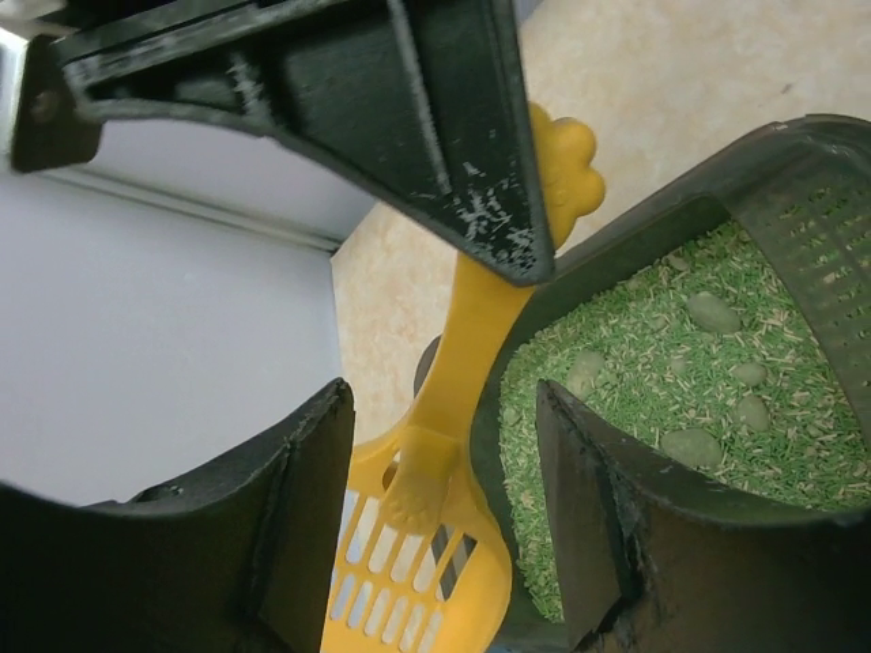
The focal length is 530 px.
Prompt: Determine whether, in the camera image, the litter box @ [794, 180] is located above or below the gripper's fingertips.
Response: The litter box @ [794, 180] appears above the gripper's fingertips in the camera image.

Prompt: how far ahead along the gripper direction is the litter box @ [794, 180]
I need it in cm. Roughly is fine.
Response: 15 centimetres forward.

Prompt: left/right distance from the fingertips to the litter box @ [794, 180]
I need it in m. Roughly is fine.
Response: Estimate: 0.17 metres right.

